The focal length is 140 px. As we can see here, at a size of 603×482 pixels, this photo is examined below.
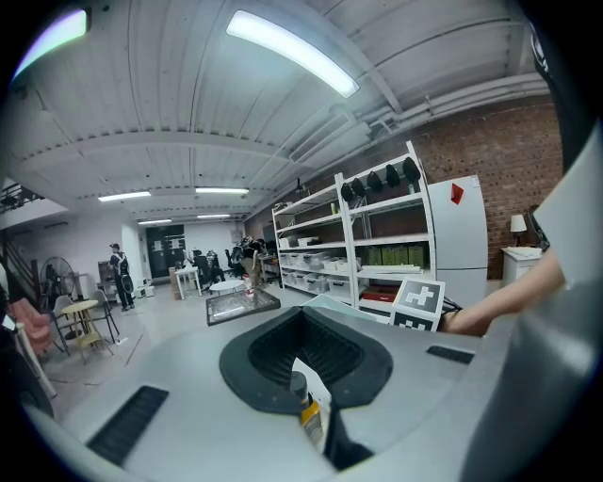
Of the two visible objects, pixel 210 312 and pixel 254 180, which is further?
pixel 254 180

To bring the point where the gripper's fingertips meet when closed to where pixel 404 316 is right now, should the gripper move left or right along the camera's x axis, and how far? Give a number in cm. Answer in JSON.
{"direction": "right", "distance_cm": 12.6}

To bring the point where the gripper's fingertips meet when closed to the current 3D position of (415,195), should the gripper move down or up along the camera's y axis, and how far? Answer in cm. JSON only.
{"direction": "up", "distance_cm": 49.1}

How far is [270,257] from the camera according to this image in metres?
4.51

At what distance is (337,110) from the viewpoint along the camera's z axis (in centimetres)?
133.9

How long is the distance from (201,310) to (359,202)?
12.257 ft

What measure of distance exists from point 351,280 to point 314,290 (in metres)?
0.83

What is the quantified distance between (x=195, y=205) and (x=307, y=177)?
4196 mm

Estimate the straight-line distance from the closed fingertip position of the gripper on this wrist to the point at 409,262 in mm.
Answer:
1914

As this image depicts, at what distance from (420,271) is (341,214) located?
119.7cm

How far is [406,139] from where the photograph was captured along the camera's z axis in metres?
1.55

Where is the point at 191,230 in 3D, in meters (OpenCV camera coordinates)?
(-4.441, -0.363, 4.961)

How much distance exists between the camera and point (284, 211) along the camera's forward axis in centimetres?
308.6

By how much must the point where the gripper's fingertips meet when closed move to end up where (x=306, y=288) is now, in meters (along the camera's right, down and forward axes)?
(0.102, 0.897, 2.524)

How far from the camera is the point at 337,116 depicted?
4.765 ft

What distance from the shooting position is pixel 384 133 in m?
1.65

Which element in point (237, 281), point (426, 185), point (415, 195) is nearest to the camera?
point (415, 195)

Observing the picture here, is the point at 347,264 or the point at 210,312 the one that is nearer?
the point at 210,312

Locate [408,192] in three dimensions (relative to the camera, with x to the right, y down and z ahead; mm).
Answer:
(1547, -672, 1710)

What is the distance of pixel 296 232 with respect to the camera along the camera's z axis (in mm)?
3621

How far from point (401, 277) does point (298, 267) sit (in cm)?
184.7

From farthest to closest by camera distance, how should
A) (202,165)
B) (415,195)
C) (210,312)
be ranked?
1. (202,165)
2. (415,195)
3. (210,312)

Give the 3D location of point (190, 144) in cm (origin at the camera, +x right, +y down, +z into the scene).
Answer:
(-155.5, -134.1, 148.6)

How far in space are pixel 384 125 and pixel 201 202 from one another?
213.06 inches

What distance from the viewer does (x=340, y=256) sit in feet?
8.70

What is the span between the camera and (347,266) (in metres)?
1.98
